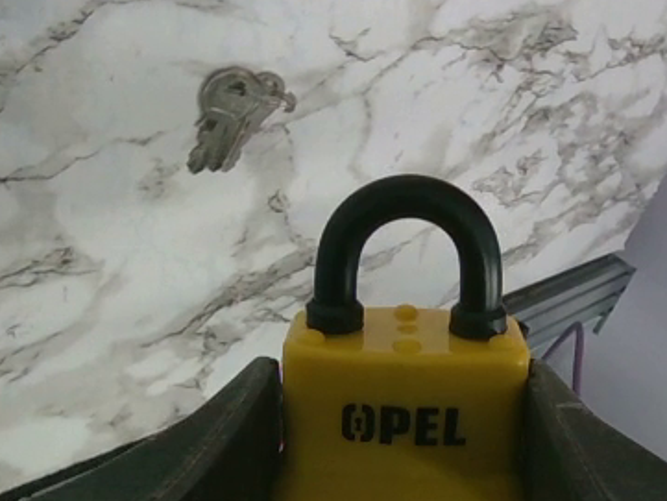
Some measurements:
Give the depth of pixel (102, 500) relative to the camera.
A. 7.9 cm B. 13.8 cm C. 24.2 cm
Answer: A
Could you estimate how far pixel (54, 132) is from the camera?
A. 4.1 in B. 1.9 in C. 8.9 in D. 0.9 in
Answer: C
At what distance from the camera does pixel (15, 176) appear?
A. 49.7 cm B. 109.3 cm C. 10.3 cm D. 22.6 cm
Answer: D
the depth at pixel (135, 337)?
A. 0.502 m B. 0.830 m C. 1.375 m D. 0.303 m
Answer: D
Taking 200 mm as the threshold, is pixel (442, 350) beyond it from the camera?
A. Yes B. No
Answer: B
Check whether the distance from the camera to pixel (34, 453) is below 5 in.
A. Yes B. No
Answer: B
